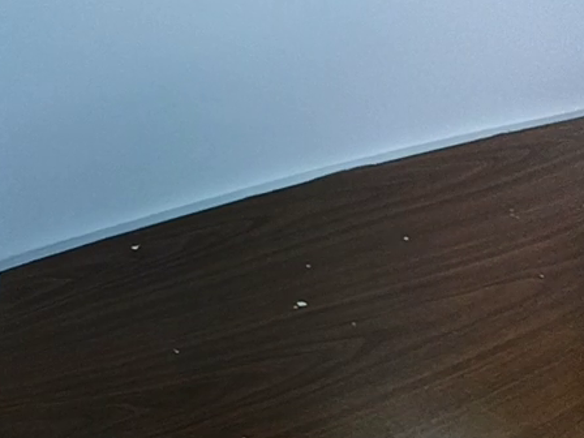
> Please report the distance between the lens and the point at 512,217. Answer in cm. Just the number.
47.1
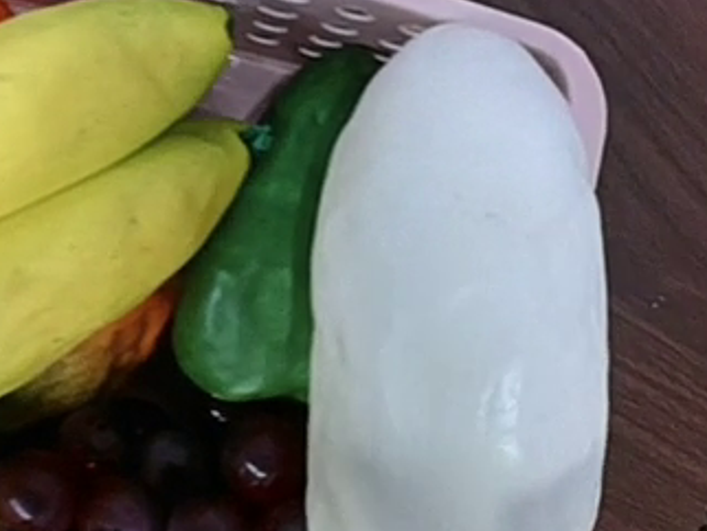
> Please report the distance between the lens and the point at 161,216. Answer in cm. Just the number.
14.1
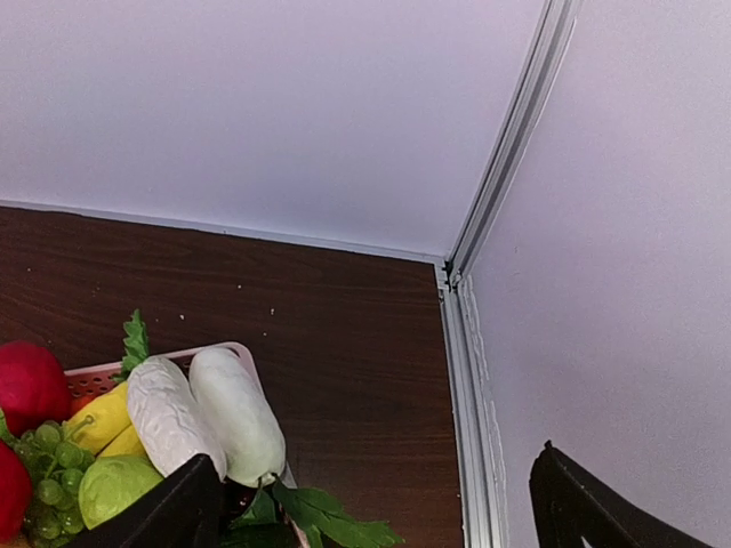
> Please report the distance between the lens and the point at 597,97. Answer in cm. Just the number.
30.1
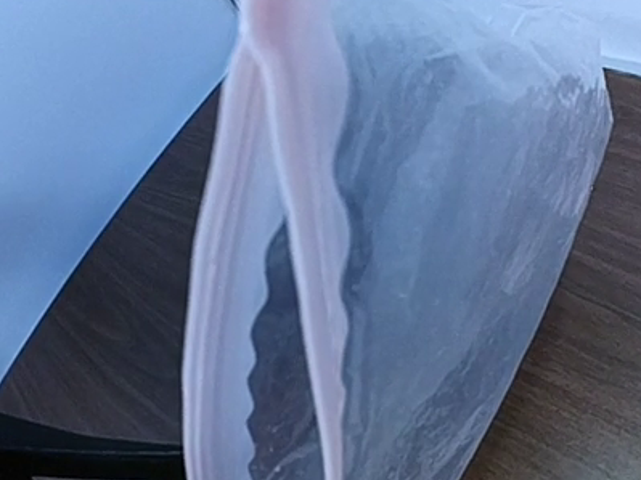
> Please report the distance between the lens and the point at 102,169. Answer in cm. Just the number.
67.2
